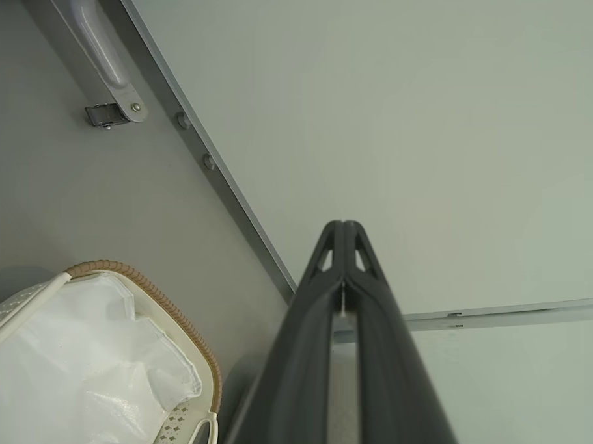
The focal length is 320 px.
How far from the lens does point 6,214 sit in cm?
42.9

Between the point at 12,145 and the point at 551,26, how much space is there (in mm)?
760

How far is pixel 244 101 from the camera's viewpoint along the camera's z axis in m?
0.603

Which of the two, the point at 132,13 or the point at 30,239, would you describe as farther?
the point at 132,13

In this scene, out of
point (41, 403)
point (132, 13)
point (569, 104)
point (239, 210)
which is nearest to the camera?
point (41, 403)

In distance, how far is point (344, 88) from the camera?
0.538 m

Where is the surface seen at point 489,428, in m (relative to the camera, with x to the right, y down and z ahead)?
(0.699, 0.756, 1.075)

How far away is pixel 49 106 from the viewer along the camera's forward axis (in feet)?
1.620

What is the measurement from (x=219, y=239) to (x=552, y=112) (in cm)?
70.1

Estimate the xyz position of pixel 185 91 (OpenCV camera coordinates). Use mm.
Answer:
(-209, -251, 624)

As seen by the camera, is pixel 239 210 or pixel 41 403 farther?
pixel 239 210

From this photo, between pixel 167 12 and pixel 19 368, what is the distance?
1.799 ft

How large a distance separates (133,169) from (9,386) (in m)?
0.371

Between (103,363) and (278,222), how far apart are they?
424mm

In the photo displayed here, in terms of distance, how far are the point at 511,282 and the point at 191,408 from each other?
69.7 cm

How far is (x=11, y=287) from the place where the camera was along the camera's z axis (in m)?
0.421

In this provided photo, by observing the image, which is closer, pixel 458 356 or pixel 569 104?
pixel 569 104

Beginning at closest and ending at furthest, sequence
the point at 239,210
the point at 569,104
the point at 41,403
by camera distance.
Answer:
the point at 41,403
the point at 569,104
the point at 239,210

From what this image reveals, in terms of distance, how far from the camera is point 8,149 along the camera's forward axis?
1.450 feet

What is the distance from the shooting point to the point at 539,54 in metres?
0.419

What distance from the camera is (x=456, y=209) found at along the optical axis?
2.019 feet

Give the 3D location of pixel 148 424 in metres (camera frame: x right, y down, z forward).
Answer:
(-0.209, 0.288, 0.473)

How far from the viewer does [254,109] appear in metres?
0.607
